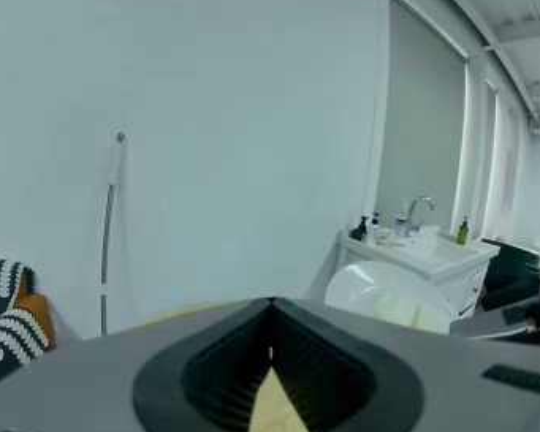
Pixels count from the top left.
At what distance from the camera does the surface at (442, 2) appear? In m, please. 1.288
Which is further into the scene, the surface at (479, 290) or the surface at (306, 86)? surface at (479, 290)
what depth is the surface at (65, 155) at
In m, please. 0.637
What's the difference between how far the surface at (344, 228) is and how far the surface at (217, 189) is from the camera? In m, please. 0.315
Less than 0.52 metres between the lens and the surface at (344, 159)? No.
